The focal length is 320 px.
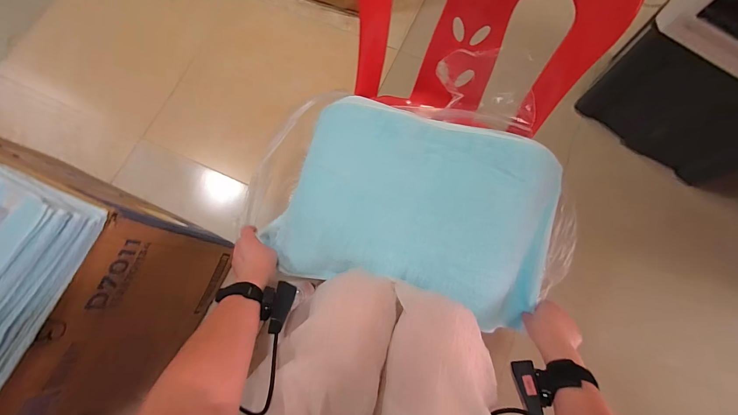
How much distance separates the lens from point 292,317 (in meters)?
0.54

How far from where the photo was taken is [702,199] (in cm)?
90.0

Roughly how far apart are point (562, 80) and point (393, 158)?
0.27 m

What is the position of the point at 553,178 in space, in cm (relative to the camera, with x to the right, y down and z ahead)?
(33.5, -5.3, 57.5)

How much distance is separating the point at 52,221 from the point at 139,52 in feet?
2.92

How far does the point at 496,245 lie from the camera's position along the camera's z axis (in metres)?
0.51

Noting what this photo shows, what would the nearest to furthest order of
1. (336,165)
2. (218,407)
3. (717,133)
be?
(218,407) → (336,165) → (717,133)

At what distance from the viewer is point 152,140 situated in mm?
974

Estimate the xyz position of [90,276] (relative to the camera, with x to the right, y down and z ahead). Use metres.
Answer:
(-0.404, 0.100, 0.460)

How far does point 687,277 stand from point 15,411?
1599 mm

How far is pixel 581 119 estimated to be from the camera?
92.2cm

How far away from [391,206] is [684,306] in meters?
1.24

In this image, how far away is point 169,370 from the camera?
298 mm

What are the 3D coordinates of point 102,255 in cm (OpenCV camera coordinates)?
(-39.1, 7.0, 46.6)

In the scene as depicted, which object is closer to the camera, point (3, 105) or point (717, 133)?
point (717, 133)

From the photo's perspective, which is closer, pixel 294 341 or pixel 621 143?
pixel 294 341

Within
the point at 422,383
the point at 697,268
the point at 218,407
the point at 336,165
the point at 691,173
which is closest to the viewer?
the point at 218,407

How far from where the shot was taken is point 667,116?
794 mm

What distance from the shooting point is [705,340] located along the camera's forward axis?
1.11 metres

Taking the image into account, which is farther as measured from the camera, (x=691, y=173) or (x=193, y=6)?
(x=193, y=6)

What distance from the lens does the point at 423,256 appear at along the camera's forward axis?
1.686 ft

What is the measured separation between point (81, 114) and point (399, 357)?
4.009 ft

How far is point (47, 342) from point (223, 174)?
1.907ft
